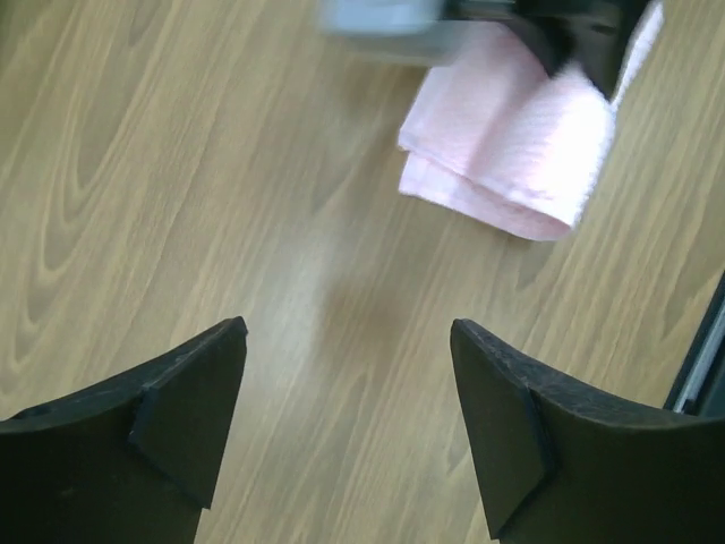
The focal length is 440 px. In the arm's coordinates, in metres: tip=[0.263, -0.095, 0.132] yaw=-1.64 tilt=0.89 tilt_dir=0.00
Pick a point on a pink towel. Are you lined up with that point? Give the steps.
Pink towel: pixel (506, 141)
Spot straight below the gripper: (375, 304)
Error right in the image: about 0.074 m
Error up in the image: about 0.088 m
Image right, in the arm's axes = (cos(yaw), sin(yaw)) = (cos(-1.64), sin(-1.64)) = (-0.069, -0.998)
Image up, in the arm's axes = (-sin(yaw), cos(yaw)) = (0.998, -0.069)
Move = error right * image right + error up * image up = 0.074 * (-0.069, -0.998) + 0.088 * (0.998, -0.069) = (0.083, -0.080) m
Target = tip + move = (0.263, -0.095) + (0.083, -0.080) = (0.346, -0.175) m
Length of the move = sqrt(0.083^2 + (-0.080)^2) = 0.115 m
Lined up (within 0.02 m)? 0.115 >= 0.02, so no
